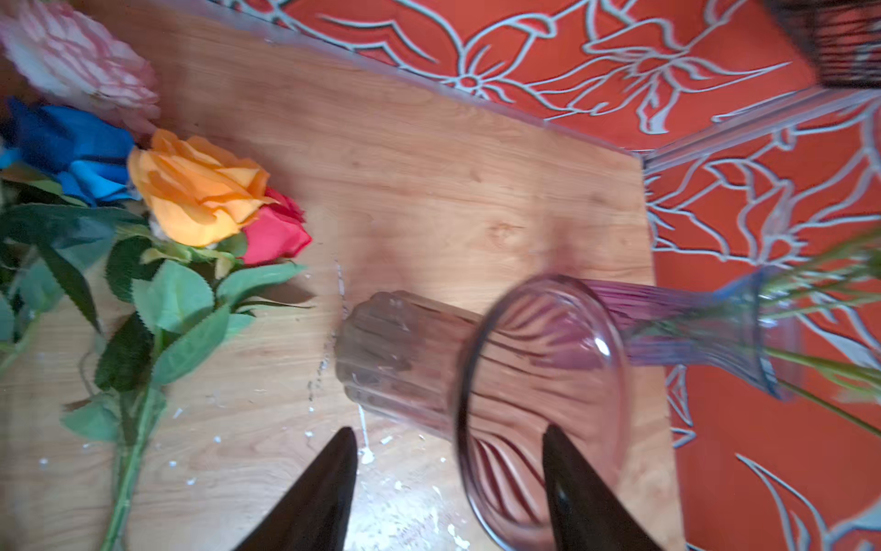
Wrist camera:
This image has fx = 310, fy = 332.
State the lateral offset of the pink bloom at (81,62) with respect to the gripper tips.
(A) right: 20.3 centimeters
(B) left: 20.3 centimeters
(B)
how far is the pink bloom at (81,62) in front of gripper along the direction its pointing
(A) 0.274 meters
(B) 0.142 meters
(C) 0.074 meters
(B)
